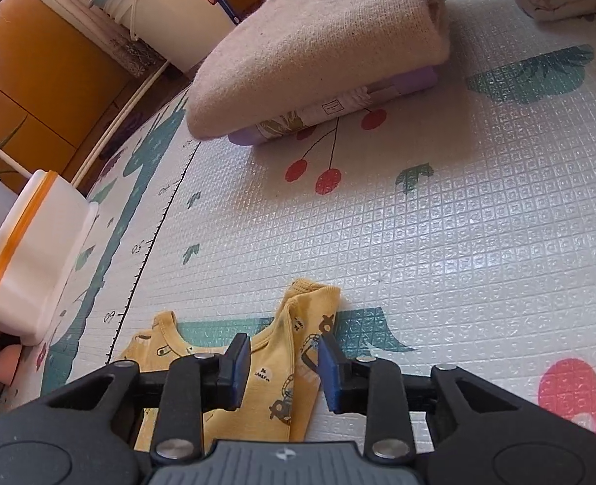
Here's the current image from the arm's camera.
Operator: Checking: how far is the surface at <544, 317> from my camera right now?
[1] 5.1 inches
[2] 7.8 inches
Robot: [1]
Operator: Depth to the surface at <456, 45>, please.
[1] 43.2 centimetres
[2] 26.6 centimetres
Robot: [2]
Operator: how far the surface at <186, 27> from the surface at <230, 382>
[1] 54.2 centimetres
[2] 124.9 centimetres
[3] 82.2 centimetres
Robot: [2]
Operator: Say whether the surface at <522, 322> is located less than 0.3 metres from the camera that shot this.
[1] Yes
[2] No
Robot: [1]
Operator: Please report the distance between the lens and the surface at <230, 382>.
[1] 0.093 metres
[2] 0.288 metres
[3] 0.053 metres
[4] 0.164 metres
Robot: [1]
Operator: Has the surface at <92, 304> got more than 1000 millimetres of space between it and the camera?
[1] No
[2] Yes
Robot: [1]
